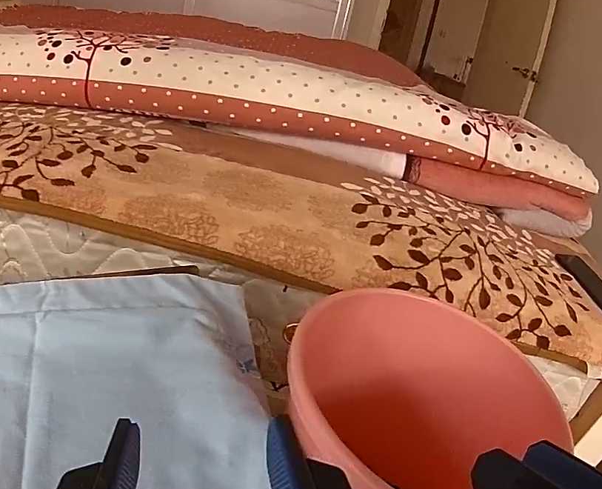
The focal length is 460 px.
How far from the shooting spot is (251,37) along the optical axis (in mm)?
1389

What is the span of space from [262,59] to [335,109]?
13.7 centimetres

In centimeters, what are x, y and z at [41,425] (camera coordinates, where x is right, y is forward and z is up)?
(-14.1, 20.6, -9.8)

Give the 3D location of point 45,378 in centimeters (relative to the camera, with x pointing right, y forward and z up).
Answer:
(-15.1, 23.3, -7.8)

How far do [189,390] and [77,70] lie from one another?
0.578 metres

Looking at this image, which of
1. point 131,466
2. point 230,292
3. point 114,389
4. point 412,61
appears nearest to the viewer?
point 131,466

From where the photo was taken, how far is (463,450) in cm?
37.8

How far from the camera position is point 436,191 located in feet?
2.346

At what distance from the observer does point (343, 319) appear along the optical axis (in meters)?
0.351

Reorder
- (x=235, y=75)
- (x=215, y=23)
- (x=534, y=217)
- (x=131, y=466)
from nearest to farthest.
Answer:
(x=131, y=466) < (x=235, y=75) < (x=534, y=217) < (x=215, y=23)

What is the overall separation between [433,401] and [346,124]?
40.5 cm

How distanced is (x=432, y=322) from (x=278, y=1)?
8.107 ft

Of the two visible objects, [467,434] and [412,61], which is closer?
[467,434]

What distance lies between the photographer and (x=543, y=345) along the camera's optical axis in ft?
1.623

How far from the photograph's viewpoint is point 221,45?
0.699 m

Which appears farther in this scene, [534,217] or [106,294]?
[534,217]

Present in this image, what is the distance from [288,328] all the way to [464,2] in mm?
3527

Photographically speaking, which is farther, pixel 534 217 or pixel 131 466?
pixel 534 217

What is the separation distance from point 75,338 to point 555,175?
0.719 meters

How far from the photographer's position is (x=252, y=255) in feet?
1.525

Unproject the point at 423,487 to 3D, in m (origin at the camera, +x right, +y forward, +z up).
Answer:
(0.136, 0.408, -0.237)

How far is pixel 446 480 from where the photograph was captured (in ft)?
1.269

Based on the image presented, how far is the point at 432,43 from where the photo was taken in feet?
10.755
